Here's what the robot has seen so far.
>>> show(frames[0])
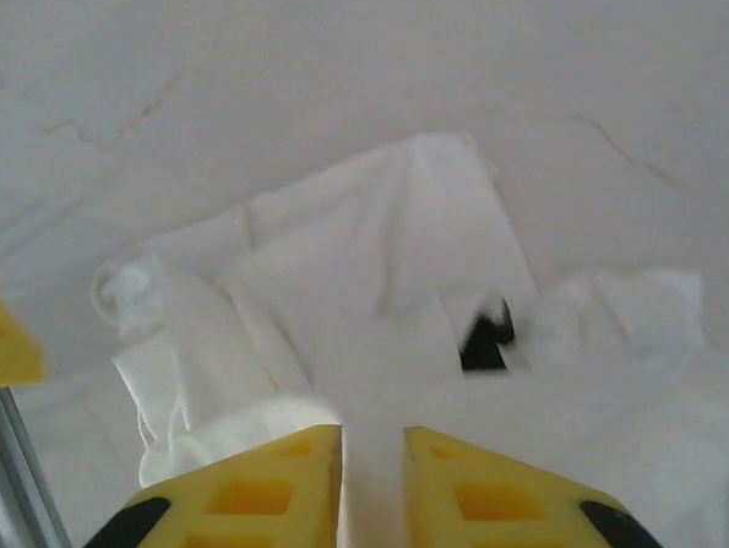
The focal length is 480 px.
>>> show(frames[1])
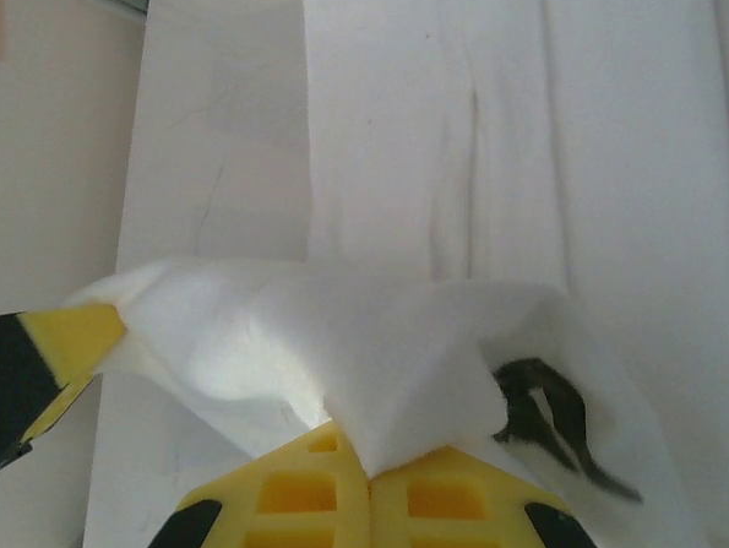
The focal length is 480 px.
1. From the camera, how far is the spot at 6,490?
Close to 56.5 centimetres.
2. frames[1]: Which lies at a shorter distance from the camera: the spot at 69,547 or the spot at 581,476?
The spot at 581,476 is closer.
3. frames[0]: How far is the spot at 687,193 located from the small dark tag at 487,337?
approx 13.7 centimetres
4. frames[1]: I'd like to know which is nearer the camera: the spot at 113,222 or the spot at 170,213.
The closer one is the spot at 170,213.
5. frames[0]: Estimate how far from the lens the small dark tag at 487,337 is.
The small dark tag at 487,337 sits about 21.9 centimetres away.
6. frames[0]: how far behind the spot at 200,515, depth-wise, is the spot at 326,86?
25.3 centimetres behind.
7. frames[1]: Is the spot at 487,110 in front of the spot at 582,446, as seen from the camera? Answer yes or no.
No
